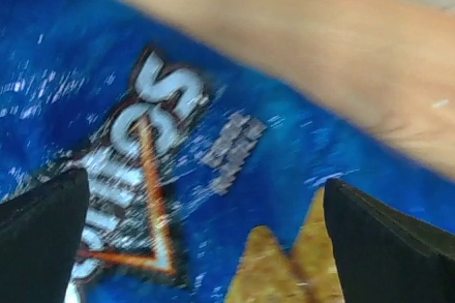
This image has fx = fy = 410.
fingertips → the bag seen at (27, 77) ... 8 cm
